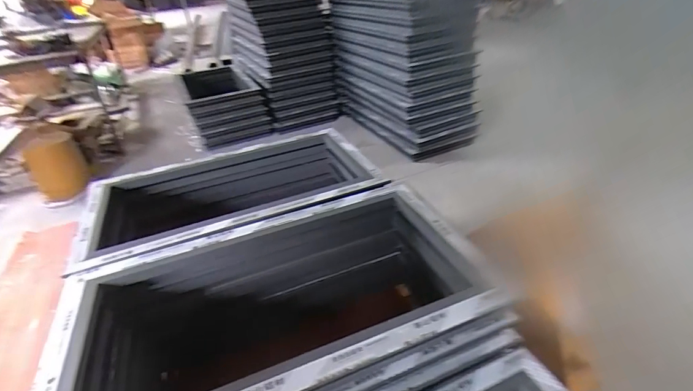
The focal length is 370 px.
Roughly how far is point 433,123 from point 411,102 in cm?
21.4

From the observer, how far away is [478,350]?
0.848 meters

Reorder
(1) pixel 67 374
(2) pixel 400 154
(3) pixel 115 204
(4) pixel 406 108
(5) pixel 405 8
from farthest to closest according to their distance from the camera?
1. (2) pixel 400 154
2. (4) pixel 406 108
3. (5) pixel 405 8
4. (3) pixel 115 204
5. (1) pixel 67 374

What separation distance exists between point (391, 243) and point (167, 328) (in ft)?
2.417

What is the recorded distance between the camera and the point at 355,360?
69.5cm

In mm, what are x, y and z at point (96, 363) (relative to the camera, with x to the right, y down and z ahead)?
(-649, 435, 958)

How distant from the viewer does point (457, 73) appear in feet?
7.425

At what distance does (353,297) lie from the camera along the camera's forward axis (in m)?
1.216

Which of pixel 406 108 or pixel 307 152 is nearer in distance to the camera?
pixel 307 152

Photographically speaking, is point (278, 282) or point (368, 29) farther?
point (368, 29)

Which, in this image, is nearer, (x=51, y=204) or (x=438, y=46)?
(x=438, y=46)

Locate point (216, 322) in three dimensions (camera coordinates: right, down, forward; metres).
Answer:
(-0.397, 0.386, 1.123)

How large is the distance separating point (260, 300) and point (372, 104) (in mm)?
1870

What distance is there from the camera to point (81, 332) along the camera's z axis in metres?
0.929

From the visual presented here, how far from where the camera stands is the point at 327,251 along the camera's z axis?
1.165 meters

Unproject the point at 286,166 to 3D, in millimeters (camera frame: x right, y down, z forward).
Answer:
(-263, -128, 1607)

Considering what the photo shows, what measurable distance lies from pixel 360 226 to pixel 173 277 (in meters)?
0.547

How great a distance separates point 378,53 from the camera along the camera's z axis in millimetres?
2387

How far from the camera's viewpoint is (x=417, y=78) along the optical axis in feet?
7.005

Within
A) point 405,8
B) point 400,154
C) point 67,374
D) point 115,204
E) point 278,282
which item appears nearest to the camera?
point 67,374

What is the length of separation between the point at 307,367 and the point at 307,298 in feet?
1.633

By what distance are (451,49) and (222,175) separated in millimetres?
1522

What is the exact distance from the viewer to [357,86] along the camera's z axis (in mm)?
2742
